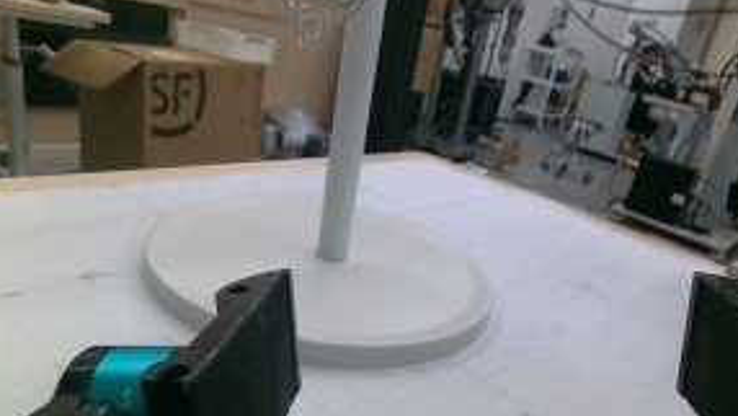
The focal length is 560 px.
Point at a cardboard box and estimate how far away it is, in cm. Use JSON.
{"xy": [169, 99], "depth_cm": 166.7}
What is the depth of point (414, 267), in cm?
36.4
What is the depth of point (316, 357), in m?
0.26
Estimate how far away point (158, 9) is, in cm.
241.6
